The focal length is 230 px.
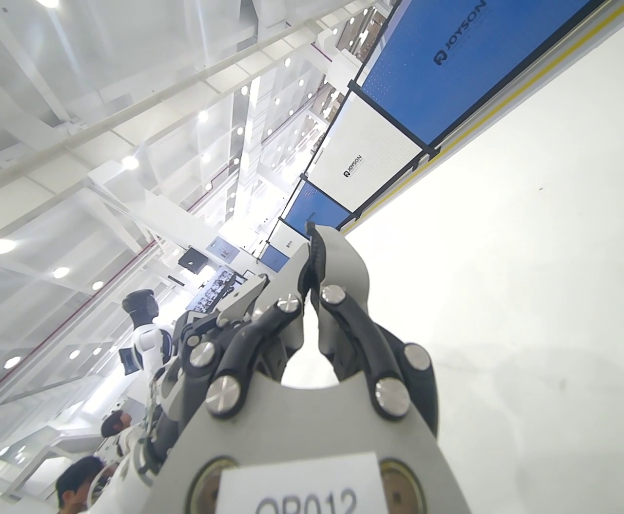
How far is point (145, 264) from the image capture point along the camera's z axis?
301.07 inches

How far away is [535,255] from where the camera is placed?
18.0 centimetres

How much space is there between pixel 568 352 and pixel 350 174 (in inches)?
115.21

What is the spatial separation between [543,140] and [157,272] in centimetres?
959.4

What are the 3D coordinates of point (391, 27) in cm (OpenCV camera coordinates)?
(61.0, -174.2, 174.2)

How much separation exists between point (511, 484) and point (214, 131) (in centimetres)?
907.5

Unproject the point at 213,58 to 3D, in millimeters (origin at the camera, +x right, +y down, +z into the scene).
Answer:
(-3079, -5713, 6604)

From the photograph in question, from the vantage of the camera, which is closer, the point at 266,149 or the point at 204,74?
the point at 204,74

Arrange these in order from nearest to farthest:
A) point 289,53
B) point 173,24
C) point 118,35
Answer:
point 118,35 < point 173,24 < point 289,53

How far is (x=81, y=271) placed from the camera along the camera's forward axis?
21.114ft

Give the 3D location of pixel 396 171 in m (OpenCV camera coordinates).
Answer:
(0.956, -0.876, 2.579)

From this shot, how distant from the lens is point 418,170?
2.364 meters

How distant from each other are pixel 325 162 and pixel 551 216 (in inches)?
115.12

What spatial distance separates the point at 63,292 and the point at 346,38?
13.301 meters

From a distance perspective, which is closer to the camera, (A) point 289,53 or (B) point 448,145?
(B) point 448,145

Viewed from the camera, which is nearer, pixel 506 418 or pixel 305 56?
pixel 506 418

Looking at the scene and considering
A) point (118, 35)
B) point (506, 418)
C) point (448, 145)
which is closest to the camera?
point (506, 418)

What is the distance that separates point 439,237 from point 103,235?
891.5 centimetres

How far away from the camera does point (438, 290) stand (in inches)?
9.72

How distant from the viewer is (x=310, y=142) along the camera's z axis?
8.736m

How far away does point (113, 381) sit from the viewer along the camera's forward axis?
687.7cm

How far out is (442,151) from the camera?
2.095 meters

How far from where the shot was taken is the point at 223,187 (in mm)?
8437
